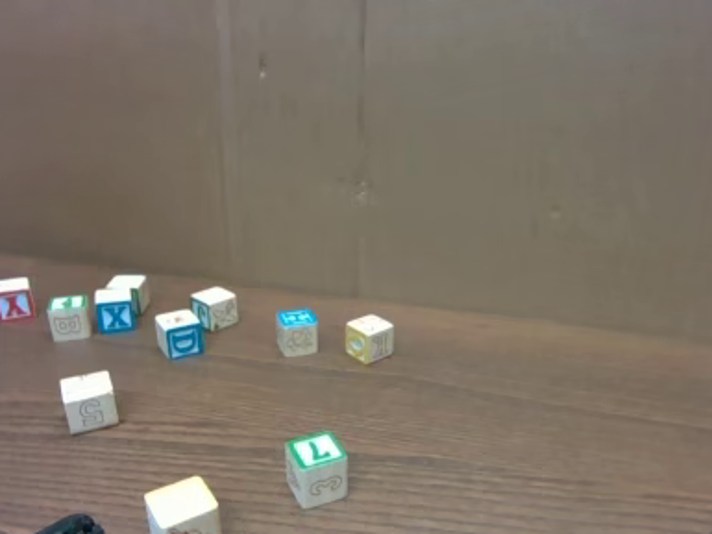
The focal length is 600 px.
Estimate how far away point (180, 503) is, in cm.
31.6
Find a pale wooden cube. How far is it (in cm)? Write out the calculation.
Position in the image: (368, 331)
Edge pixels: (369, 315), (369, 363)
Size in the image = 363 - 315 = 48 px
Real size ≈ 4.2 cm
Depth = focal length · real size / size in the image = 600 · 4.2 / 48 = 52.5 cm
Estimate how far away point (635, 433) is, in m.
0.451
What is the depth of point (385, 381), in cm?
49.8
